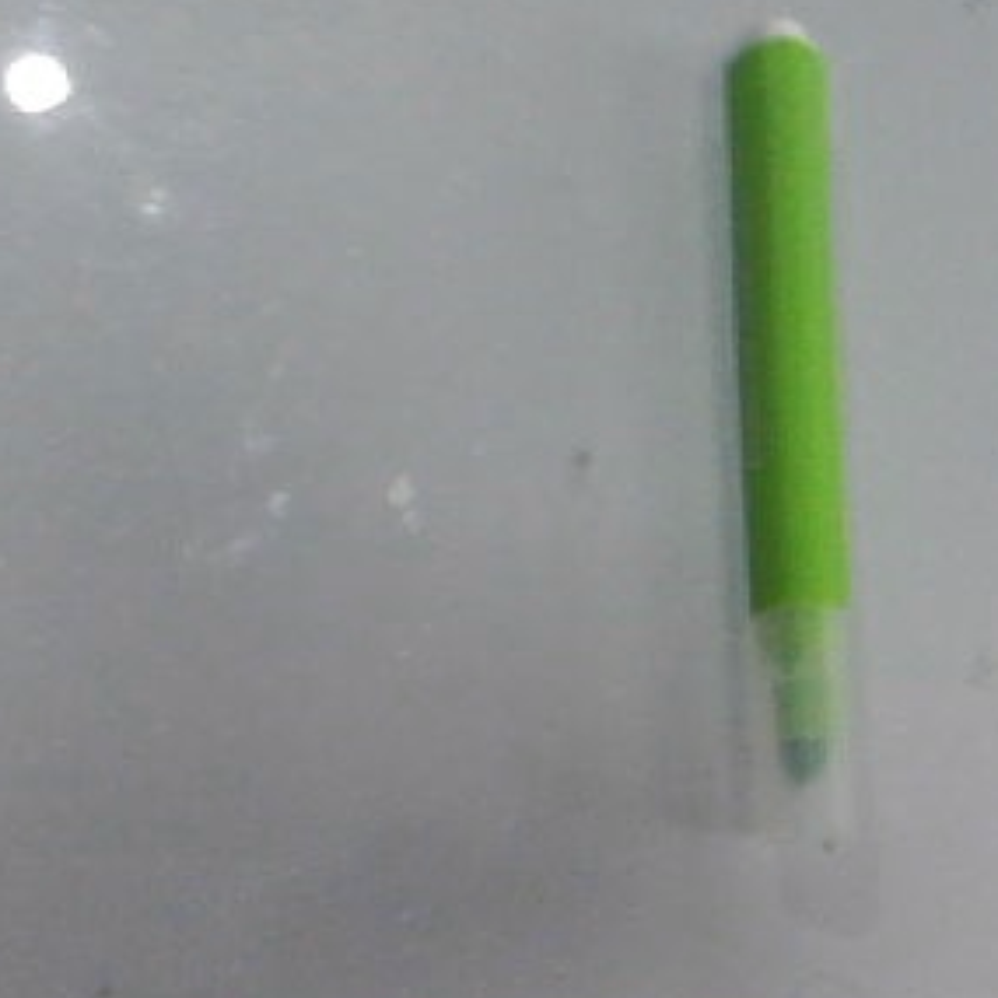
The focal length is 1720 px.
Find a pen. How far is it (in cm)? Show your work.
Pixel: (779, 78)
Opposite edges: (774, 22), (809, 837)
Size in the image = sqrt((809 - 774)^2 + (837 - 22)^2) = 816 px
Actual size: about 13.7 cm
Depth = focal length * actual size / size in the image = 1720 * 13.7 / 816 = 28.9 cm
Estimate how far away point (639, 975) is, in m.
0.267
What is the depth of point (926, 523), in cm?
28.0
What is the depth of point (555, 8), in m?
0.296
